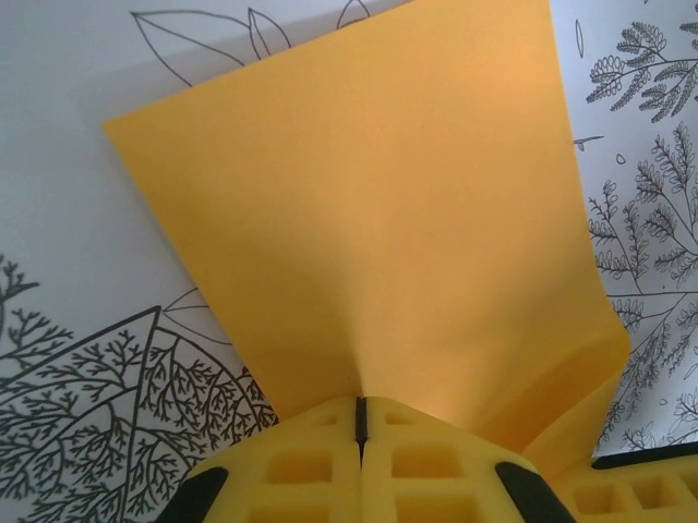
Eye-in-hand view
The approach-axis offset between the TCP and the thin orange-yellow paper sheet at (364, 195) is 0.012 m.
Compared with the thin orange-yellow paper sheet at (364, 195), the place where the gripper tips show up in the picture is lower.
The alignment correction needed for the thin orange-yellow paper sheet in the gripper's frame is 0.001 m right and 0.047 m up.
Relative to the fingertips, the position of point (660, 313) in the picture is higher.
